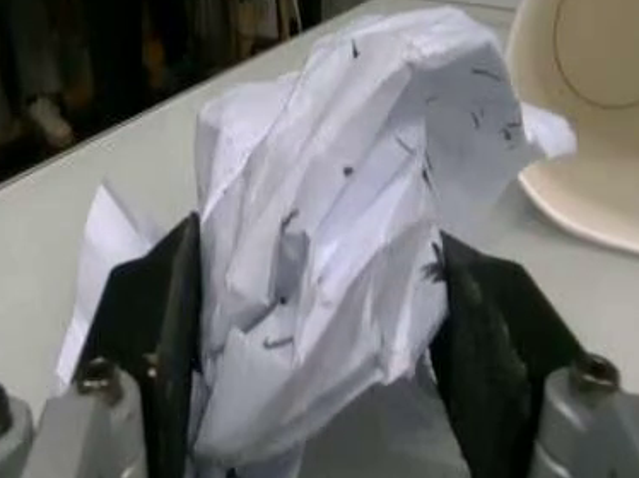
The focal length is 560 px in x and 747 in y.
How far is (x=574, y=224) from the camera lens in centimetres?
21.7

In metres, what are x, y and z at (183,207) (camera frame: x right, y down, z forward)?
(-0.057, -0.010, 0.227)

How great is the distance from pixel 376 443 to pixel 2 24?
2.031m

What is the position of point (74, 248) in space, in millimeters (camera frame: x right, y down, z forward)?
(-95, 3, 205)

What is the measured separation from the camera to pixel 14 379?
6.17 inches

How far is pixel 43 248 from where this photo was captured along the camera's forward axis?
0.671 feet

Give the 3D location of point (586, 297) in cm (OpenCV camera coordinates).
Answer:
(8.5, 1.5, 19.2)

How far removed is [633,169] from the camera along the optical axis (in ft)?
0.813

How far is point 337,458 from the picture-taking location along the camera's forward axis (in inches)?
5.70

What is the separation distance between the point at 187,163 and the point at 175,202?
1.16 inches

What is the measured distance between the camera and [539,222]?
8.81 inches

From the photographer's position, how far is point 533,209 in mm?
230

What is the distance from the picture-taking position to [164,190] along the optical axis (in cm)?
23.8

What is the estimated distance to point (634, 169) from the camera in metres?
0.248
